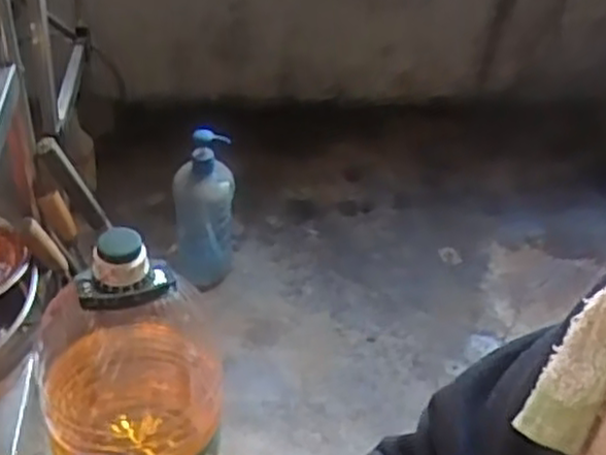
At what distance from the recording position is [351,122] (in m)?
1.71

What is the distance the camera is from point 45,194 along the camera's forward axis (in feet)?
3.42

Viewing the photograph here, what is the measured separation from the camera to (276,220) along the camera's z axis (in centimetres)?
143.7

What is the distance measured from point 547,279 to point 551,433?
3.879ft

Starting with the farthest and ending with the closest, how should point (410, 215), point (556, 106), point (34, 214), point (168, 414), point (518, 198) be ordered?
point (556, 106) → point (518, 198) → point (410, 215) → point (34, 214) → point (168, 414)

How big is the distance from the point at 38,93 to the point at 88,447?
1.815 feet

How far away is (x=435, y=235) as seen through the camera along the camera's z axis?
145.5cm

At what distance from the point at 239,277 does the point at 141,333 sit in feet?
1.33

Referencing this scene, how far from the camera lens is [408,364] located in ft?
3.90

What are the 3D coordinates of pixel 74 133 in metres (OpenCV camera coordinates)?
(-0.387, -0.159, 1.273)

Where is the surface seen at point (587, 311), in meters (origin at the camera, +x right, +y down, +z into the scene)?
(0.097, 0.028, 0.267)

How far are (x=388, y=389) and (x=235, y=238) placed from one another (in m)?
0.41

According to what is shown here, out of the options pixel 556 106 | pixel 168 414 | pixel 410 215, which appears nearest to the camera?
pixel 168 414

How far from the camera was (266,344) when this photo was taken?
119.2 centimetres

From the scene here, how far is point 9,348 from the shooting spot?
88.1cm

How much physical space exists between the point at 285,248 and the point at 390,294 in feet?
0.68

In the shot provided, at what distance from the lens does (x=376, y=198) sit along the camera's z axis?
1508mm

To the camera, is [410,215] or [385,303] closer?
[385,303]

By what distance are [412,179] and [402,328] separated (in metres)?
0.43

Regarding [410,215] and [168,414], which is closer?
[168,414]

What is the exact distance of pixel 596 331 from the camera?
0.26 m

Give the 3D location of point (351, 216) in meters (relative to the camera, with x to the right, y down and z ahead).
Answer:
(0.092, -0.021, 1.452)

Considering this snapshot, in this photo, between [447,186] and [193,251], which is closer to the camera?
[193,251]
